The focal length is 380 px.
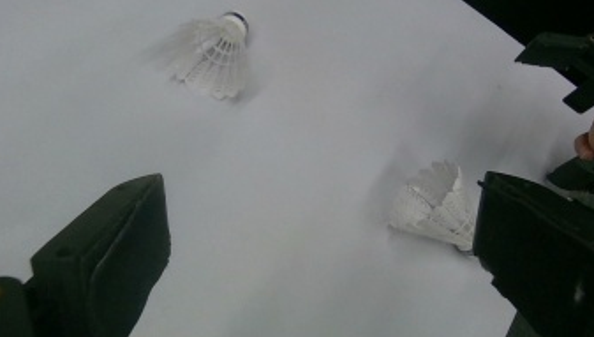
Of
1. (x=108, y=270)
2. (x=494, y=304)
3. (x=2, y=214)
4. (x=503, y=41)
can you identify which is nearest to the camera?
(x=108, y=270)

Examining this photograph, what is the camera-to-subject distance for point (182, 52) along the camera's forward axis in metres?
0.32

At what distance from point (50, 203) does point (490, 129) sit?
0.37 m

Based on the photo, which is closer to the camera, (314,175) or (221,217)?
(221,217)

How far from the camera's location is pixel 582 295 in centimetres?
6.4

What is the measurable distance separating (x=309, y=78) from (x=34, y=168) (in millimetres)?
222

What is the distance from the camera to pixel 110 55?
298 millimetres

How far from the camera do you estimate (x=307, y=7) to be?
377 millimetres

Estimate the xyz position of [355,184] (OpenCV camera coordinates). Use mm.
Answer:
(46, 13, 307)

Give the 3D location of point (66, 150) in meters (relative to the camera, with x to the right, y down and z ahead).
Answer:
(-0.160, -0.012, 0.258)

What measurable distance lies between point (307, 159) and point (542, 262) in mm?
237

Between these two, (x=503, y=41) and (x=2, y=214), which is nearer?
(x=2, y=214)

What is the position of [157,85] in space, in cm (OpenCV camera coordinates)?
(-11.0, -6.5, 29.8)

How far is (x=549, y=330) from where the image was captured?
0.07 metres

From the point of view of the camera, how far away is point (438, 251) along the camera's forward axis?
30.1 cm

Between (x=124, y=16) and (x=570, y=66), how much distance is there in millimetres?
348

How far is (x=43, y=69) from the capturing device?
277 millimetres

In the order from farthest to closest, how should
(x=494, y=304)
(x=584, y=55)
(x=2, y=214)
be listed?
1. (x=494, y=304)
2. (x=584, y=55)
3. (x=2, y=214)

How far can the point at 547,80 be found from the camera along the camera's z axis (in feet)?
1.38

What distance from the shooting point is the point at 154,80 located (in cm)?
29.9

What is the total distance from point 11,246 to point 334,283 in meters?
0.21

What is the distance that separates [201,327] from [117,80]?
193mm

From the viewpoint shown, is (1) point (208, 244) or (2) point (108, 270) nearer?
(2) point (108, 270)
